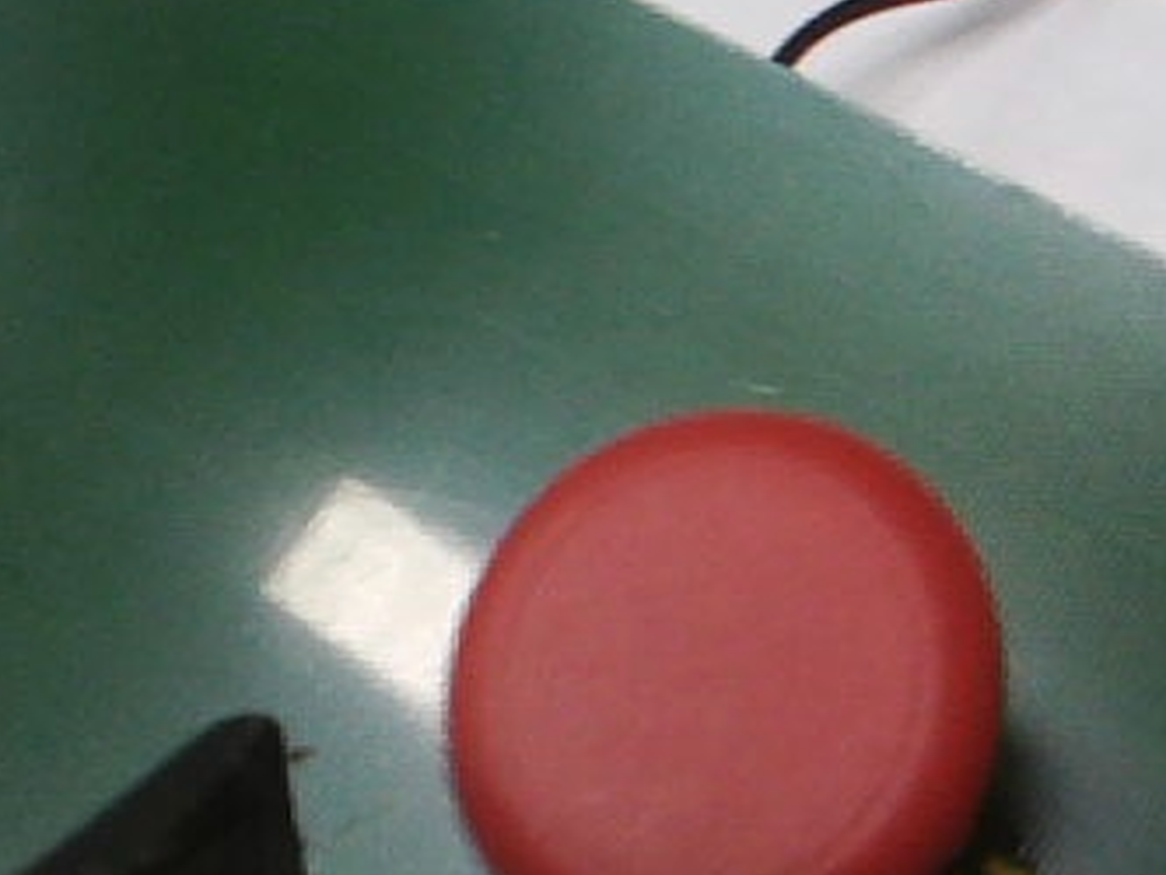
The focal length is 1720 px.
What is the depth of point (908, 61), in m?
0.294
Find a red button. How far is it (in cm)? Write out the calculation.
Position in the image: (726, 680)
Edge pixels: (453, 701), (999, 701)
Span in the image = 999 - 453 = 546 px
True span ≈ 3.5 cm
Distance from the camera = focal length * true span / span in the image = 1720 * 3.5 / 546 = 11.0 cm
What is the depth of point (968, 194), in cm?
20.4
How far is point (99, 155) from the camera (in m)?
0.218
